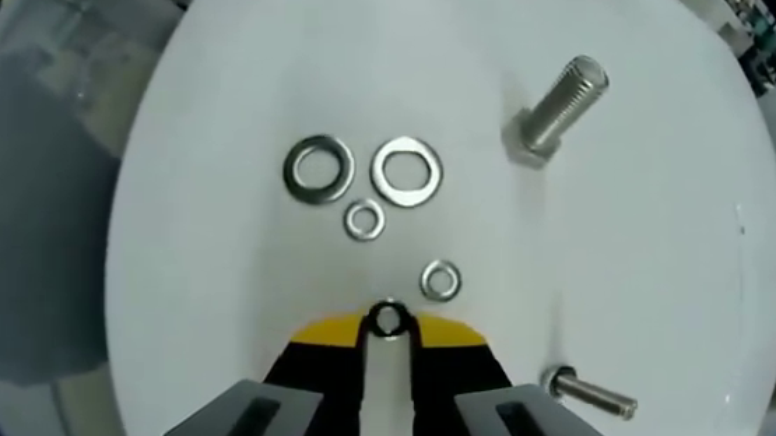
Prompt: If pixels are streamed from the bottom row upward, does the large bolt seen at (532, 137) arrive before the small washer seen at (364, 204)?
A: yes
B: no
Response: B

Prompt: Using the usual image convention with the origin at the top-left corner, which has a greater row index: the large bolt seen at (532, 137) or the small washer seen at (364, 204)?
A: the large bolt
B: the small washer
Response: B

